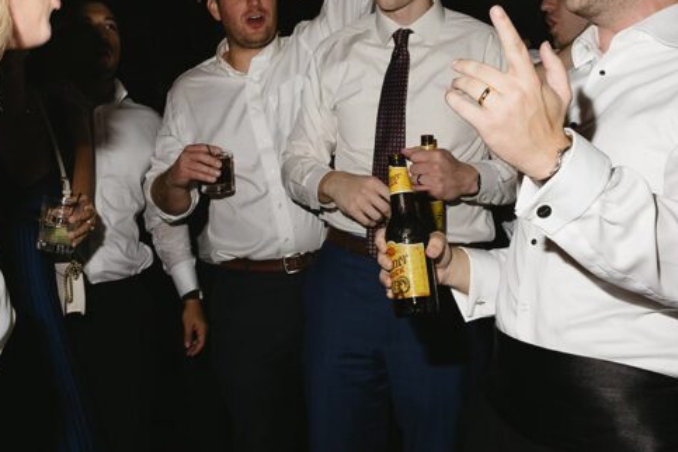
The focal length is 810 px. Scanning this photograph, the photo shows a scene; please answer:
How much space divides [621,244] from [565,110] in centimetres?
23

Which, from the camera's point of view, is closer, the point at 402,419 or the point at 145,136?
the point at 402,419

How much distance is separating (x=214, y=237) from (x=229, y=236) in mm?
83

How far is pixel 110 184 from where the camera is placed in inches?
133

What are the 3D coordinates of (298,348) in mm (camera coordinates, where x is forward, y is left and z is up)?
(3002, 153, -443)

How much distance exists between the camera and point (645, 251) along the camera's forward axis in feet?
4.25

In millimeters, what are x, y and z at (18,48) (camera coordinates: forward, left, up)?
(1397, 572, 317)

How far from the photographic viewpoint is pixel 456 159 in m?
2.55

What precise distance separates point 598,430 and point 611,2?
0.88m

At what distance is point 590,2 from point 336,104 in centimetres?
120

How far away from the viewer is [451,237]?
8.70ft

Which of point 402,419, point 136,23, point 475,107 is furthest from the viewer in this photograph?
point 136,23

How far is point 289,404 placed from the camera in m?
3.01

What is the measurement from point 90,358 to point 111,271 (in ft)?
1.14

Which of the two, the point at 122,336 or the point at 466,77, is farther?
the point at 122,336

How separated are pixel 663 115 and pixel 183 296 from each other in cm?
239

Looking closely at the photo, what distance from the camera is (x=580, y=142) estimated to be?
1.28 m

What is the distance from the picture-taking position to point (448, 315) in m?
2.62

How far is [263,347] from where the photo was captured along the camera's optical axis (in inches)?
116

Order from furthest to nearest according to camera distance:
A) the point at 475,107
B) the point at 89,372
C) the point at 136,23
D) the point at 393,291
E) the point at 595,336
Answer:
the point at 136,23, the point at 89,372, the point at 393,291, the point at 595,336, the point at 475,107

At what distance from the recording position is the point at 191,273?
11.4 ft

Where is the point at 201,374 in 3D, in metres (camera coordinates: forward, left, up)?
(4.01, 0.68, -0.72)

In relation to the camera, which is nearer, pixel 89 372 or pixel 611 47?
pixel 611 47
